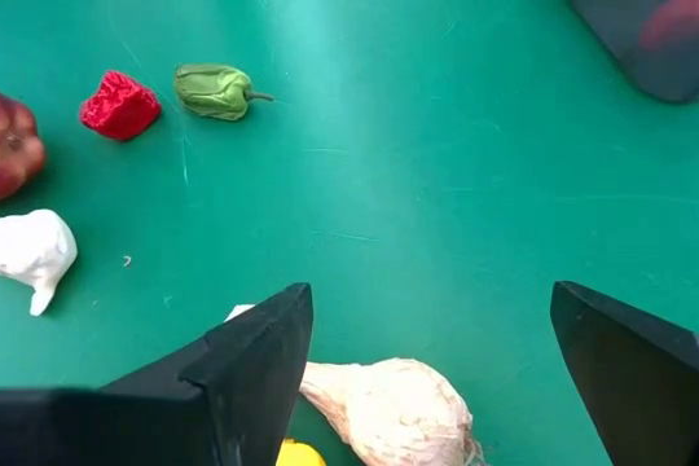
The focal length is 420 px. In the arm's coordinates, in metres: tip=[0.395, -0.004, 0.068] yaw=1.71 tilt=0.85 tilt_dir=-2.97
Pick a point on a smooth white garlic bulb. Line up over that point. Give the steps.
Smooth white garlic bulb: at (25, 244)
Spot straight below the gripper: (418, 366)
Offset right in the picture ≈ -0.162 m
Offset up in the picture ≈ 0.042 m
Picture right, in the arm's axes = (cos(yaw), sin(yaw)) = (cos(1.71), sin(1.71)) = (-0.139, 0.990)
Picture up, in the arm's axes = (-sin(yaw), cos(yaw)) = (-0.990, -0.139)
Move = offset right * picture right + offset up * picture up = -0.162 * (-0.139, 0.990) + 0.042 * (-0.990, -0.139) = (-0.019, -0.166) m
Target = tip + move = (0.395, -0.004) + (-0.019, -0.166) = (0.376, -0.170) m
Length of the move = sqrt((-0.019)^2 + (-0.166)^2) = 0.167 m
Lined up to begin with (within 0.02 m)? 0.167 >= 0.02, so no
